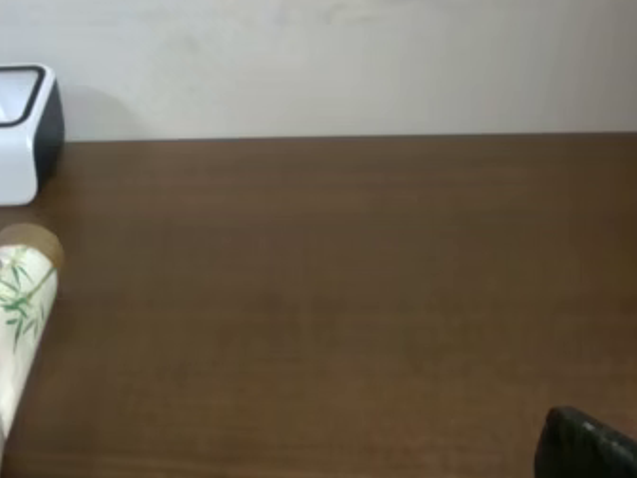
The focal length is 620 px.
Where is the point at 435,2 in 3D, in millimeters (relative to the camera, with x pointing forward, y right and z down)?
(557, 102, -210)

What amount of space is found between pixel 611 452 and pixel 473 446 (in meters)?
0.239

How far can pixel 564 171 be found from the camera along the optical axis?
1.845ft

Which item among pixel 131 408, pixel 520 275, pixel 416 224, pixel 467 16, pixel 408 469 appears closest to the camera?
pixel 408 469

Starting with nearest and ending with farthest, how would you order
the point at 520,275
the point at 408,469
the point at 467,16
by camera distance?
the point at 408,469, the point at 520,275, the point at 467,16

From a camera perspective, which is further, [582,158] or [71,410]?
[582,158]

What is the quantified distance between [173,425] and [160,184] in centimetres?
27.3

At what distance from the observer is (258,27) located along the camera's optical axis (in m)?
0.560

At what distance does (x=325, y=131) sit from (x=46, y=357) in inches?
14.41

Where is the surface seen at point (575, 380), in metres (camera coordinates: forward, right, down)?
(0.351, 0.134, 0.075)

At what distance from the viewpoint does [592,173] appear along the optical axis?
0.559 m

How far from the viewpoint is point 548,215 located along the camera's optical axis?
19.60 inches

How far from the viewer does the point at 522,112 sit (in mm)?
619

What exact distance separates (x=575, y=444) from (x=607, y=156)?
555 mm

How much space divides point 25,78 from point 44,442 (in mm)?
361

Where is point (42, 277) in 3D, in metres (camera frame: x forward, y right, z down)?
(0.342, -0.161, 0.023)

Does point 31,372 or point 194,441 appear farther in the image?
point 31,372

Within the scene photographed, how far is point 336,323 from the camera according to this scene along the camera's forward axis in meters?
0.382

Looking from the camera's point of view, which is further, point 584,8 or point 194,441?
point 584,8

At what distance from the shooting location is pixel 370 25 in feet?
1.854

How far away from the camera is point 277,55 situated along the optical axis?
1.890ft

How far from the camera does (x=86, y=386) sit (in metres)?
0.329

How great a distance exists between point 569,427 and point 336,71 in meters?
0.528
